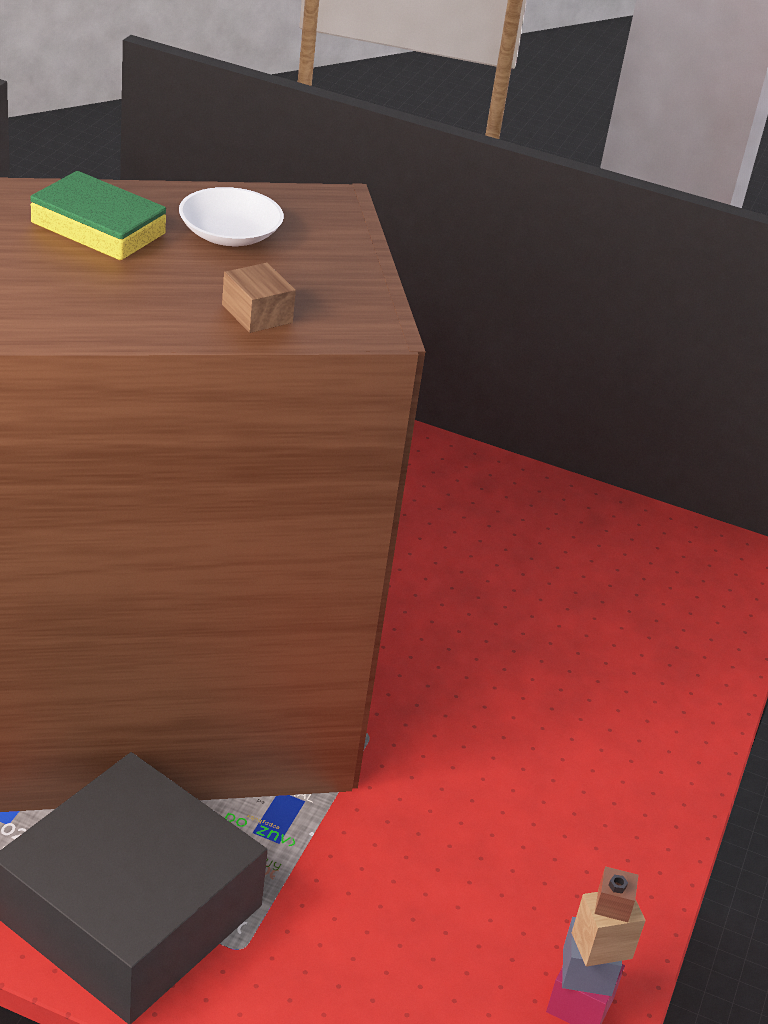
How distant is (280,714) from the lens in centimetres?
151.7

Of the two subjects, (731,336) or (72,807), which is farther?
(731,336)

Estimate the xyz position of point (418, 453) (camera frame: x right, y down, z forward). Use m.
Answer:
(0.043, -0.073, 2.050)

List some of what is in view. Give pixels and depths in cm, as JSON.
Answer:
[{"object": "nut", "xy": [618, 880], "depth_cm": 133.4}, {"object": "sponge", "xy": [98, 215], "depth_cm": 135.0}]

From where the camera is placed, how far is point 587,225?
73.33 inches

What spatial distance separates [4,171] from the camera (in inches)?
84.54

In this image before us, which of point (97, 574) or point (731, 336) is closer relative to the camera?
point (97, 574)

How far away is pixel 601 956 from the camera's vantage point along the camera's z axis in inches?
53.59

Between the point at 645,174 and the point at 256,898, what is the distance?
109.30 inches

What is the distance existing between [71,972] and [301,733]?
0.298 m

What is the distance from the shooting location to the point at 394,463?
1.355 m

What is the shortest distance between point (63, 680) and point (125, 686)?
5.5 centimetres

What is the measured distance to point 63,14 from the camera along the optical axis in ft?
13.347

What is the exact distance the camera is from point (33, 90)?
13.592 ft

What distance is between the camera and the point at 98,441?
1288 mm

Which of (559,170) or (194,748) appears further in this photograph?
(559,170)

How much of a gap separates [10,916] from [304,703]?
0.316 meters

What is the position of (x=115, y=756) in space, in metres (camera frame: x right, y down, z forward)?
(-0.246, 0.224, 1.514)
